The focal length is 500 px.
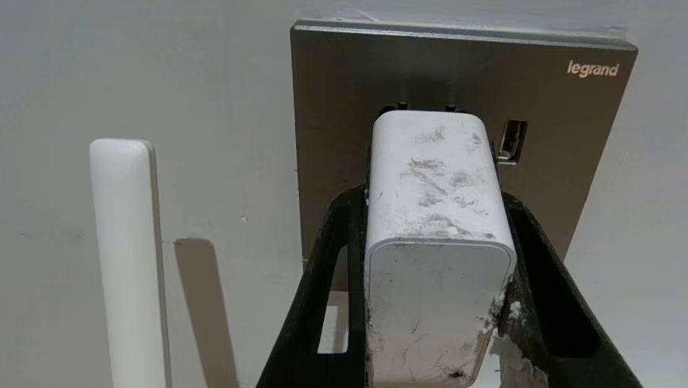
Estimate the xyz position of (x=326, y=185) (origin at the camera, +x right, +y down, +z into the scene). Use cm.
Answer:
(-0.5, -0.2, 15.1)

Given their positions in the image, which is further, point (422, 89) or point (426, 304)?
point (422, 89)

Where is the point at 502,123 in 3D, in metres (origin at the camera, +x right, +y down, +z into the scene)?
(0.044, -0.020, 0.136)

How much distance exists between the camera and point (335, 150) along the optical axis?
14.5 centimetres

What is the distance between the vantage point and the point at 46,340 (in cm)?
20.4

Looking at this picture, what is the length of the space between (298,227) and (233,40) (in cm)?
6.1

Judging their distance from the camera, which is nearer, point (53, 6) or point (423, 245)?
point (423, 245)

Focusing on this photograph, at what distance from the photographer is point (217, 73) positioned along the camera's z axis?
0.473 feet

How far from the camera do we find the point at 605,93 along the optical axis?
0.425ft

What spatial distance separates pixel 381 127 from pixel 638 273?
4.51 inches

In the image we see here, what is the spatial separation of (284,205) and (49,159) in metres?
0.07

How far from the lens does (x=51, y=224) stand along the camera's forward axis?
0.17 meters

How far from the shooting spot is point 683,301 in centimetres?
17.2

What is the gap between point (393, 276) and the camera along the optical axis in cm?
10.2

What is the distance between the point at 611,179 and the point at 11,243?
20.3cm

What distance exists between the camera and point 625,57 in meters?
0.12

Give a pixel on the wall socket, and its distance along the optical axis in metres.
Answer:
(459,97), 0.134 metres

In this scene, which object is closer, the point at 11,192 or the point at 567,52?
the point at 567,52
